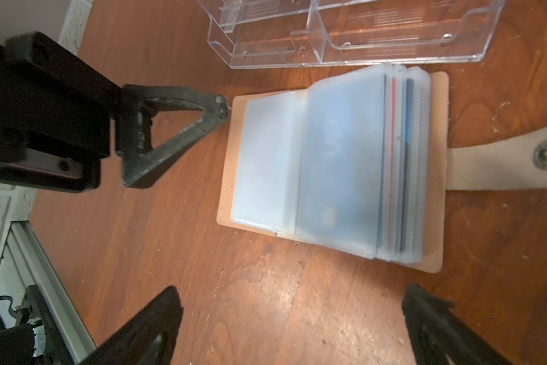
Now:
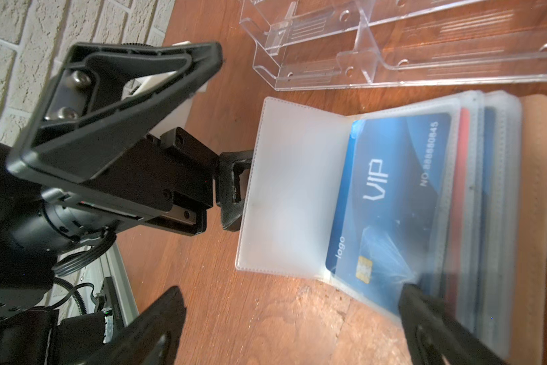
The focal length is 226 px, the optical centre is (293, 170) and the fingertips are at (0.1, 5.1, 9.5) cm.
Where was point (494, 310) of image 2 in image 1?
[413, 229]
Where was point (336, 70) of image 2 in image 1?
[289, 49]
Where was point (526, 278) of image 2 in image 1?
[433, 205]
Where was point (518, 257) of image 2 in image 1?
[428, 191]
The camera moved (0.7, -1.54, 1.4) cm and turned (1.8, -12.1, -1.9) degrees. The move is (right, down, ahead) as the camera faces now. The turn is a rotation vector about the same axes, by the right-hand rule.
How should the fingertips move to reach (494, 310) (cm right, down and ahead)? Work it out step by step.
Same point in image 1: (413, 229)
Lens distortion: small
With the camera's turn undone = (413, 229) rotated by (-1.8, 12.1, 1.9) degrees = (482, 252)
Shift in y = 252 − 310 = -58 px
Pixels from centre = 252 − 170 = 82 px
Depth = (focal length × move down − pixels from centre × move ahead) / shift = (226 × (-1.54) − 82 × 1.4) / (-58) = (-348.04 − 114.8) / (-58) = -462.84 / (-58) = 8.0 cm
Right of the camera ≈ 7.1 cm
Down from the camera ≈ 4.6 cm
Offset = (right, down, depth) − fingertips = (7.1, 4.6, 8.0) − (0.1, 5.1, 9.5) = (7.0, -0.5, -1.5) cm
Between the fingers? no
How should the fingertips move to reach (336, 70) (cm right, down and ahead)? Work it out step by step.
Same point in image 1: (289, 49)
Lens distortion: small, but non-square pixels can throw off triangulation
Depth by eye ≈ 16.7 cm
Right of the camera ≈ 3.2 cm
Down from the camera ≈ -6.9 cm
Offset = (right, down, depth) − fingertips = (3.2, -6.9, 16.7) − (0.1, 5.1, 9.5) = (3.1, -12.0, 7.2) cm
Between the fingers? no
